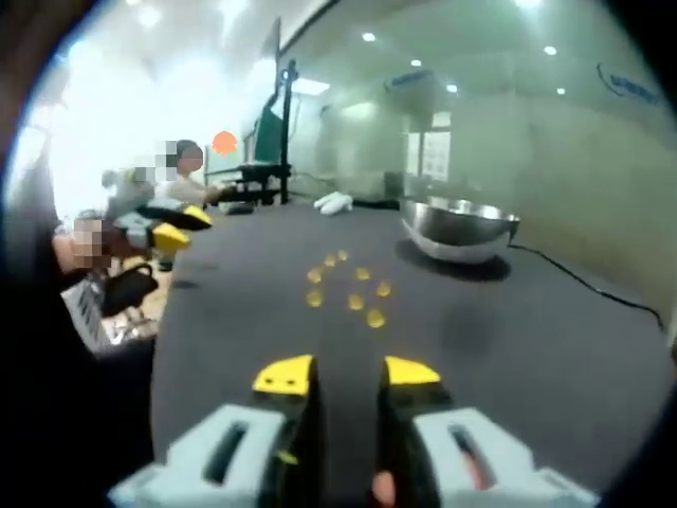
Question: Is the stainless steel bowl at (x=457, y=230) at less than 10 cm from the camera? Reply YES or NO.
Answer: NO

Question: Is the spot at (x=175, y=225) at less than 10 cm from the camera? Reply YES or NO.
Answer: NO

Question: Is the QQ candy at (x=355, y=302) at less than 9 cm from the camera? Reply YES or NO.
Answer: NO

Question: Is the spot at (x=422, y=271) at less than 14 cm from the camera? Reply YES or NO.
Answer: NO

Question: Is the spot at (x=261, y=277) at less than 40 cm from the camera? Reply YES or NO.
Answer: YES

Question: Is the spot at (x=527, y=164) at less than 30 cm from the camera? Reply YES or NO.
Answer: NO

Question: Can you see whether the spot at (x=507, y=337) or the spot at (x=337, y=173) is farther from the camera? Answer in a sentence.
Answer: The spot at (x=337, y=173) is the more distant one.

